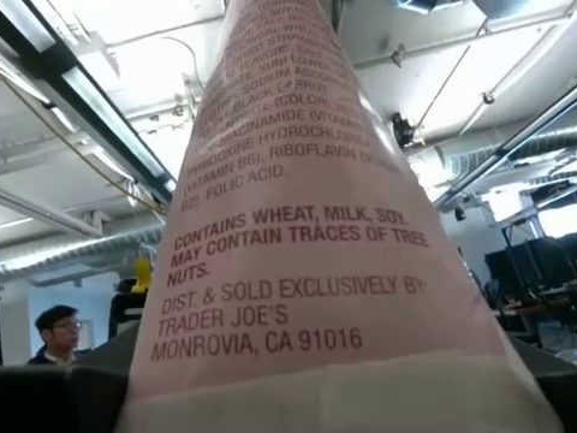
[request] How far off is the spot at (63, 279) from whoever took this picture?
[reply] about 5024 mm
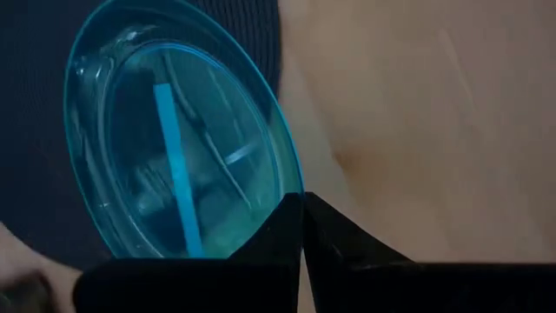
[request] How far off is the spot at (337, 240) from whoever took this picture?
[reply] about 68 mm
